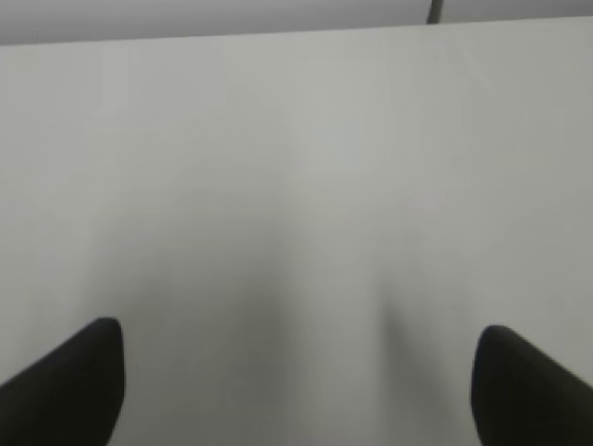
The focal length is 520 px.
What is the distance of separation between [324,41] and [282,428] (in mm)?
247

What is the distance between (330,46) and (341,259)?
16.8 centimetres

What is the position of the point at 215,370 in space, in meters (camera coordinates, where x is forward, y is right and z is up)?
(0.205, -0.031, -0.057)

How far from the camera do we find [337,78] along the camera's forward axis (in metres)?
0.318

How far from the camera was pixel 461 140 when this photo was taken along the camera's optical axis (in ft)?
0.927

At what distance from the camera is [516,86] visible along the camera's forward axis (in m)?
0.311

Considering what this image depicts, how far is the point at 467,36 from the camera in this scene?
1.135 ft

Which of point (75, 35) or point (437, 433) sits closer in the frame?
point (437, 433)

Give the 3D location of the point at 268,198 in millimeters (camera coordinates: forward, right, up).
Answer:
(258, -14, 12)

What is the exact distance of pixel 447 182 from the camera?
26.4 cm

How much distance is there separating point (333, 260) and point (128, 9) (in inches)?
10.24

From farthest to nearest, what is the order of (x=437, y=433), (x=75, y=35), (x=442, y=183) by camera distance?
(x=75, y=35) > (x=442, y=183) > (x=437, y=433)

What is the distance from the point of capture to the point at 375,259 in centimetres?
23.6

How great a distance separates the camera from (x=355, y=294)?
22.5 cm

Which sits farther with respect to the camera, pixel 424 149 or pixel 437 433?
pixel 424 149

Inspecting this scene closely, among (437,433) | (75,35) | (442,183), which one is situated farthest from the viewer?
(75,35)

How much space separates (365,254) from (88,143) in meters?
0.161

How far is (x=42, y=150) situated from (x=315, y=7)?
0.222 meters

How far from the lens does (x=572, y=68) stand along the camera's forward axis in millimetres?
322

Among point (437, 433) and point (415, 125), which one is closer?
point (437, 433)

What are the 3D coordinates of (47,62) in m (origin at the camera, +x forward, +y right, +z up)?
(0.328, -0.157, 0.101)

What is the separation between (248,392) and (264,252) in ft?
0.210

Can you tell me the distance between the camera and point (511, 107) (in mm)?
299
